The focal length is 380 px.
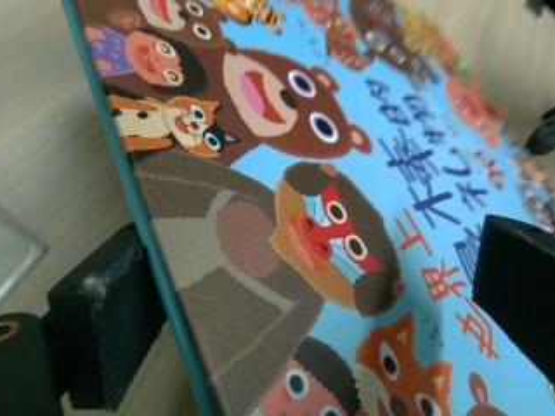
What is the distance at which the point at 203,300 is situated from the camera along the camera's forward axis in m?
0.07

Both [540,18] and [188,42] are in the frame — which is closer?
[188,42]

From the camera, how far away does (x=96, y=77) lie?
0.09m

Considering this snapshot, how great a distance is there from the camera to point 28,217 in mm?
145

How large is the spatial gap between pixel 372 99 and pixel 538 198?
12.4cm

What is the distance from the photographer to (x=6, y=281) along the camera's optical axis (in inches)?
5.30

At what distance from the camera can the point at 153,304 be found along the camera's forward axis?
0.262 feet

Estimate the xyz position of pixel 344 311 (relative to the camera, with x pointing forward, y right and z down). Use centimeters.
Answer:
(8.7, 1.6, 2.4)

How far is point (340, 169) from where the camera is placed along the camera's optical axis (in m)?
0.12

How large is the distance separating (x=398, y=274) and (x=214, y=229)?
0.180ft

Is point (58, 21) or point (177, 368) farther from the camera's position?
point (58, 21)

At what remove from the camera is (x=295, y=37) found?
160mm

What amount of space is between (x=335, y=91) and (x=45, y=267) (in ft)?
0.43

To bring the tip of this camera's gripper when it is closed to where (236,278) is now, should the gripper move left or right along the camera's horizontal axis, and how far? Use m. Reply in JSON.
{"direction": "left", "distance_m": 0.023}

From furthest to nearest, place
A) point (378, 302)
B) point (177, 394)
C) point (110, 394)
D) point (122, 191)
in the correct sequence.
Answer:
1. point (122, 191)
2. point (177, 394)
3. point (378, 302)
4. point (110, 394)

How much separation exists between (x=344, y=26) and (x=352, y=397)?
0.17 m

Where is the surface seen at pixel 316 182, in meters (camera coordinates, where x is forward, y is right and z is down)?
(0.106, 0.011, -0.007)

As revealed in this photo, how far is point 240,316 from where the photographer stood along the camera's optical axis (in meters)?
0.07

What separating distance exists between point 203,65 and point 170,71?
0.01 m

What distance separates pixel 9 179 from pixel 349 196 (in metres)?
0.13

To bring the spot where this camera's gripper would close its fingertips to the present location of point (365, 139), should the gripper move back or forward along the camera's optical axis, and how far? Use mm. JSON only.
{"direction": "forward", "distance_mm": 32}

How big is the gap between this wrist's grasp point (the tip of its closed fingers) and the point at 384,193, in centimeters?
3.0

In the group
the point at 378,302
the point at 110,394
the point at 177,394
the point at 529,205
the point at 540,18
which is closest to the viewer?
the point at 110,394

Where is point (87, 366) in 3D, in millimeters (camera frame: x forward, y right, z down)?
(64, -32, 27)

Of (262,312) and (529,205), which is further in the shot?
(529,205)

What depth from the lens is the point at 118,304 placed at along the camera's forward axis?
2.64 inches

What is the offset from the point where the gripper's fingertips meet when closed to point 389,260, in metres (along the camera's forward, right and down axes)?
(-0.007, 0.017, 0.008)
